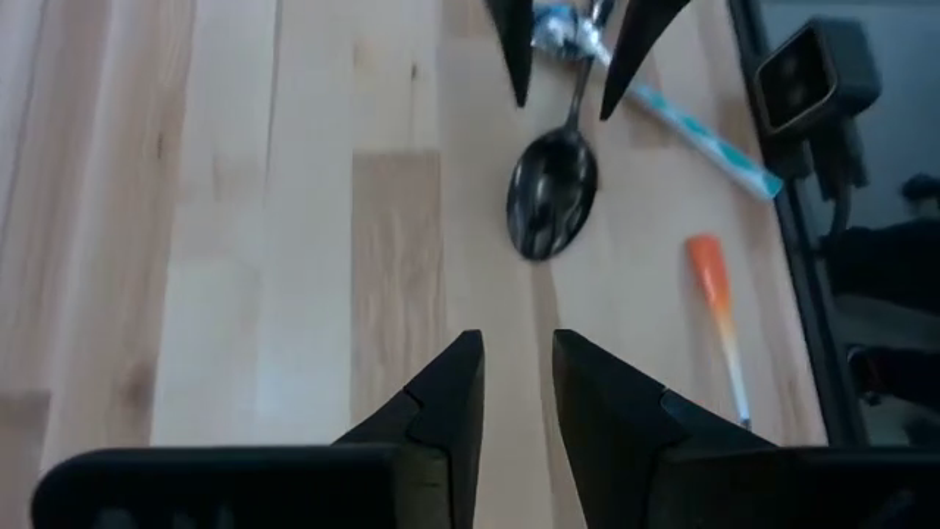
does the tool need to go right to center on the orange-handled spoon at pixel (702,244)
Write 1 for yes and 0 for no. 1
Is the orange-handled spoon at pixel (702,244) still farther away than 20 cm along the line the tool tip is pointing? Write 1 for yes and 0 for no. 0
